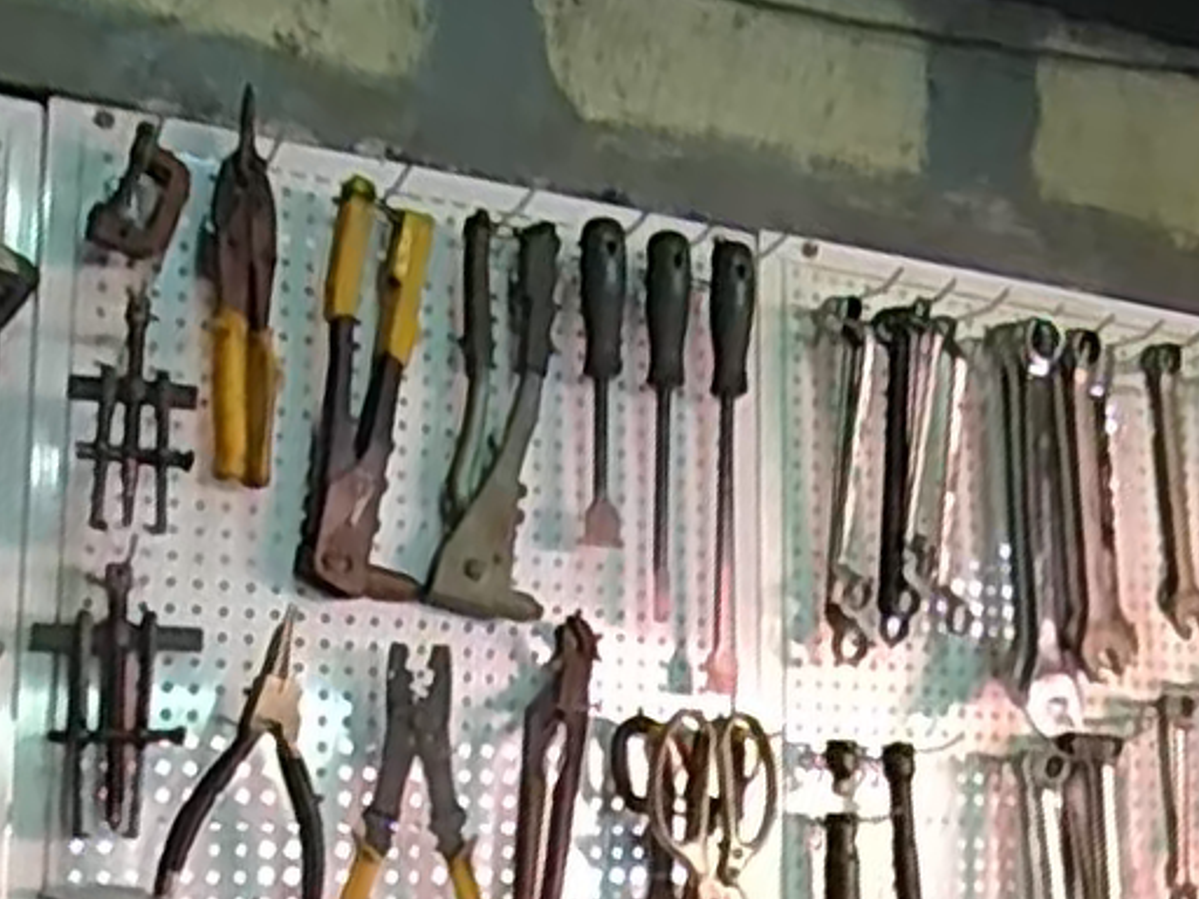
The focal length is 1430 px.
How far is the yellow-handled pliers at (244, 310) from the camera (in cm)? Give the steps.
Edge pixels: (247, 87), (247, 487)
Physical span across the view ~ 24.1 cm
Span in the image = 487 - 87 = 400 px
Distance = focal length * physical span / span in the image = 1430 * 24.1 / 400 = 86.2 cm
